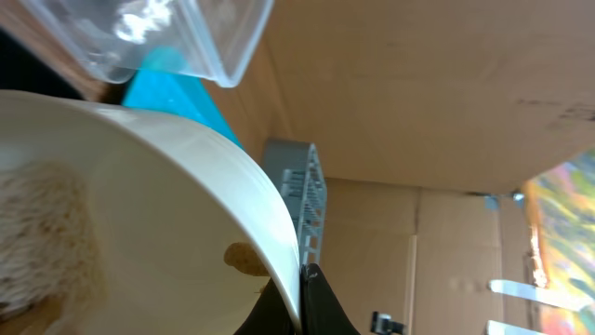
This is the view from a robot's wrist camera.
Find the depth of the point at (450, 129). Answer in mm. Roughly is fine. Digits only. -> 780
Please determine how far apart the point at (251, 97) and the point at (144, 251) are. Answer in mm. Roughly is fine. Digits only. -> 457
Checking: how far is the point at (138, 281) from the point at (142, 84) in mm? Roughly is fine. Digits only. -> 204
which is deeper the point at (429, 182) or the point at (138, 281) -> point at (429, 182)
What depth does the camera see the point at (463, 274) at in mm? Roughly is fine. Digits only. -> 1072
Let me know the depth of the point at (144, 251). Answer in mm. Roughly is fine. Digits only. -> 122
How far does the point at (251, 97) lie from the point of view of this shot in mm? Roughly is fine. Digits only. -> 548
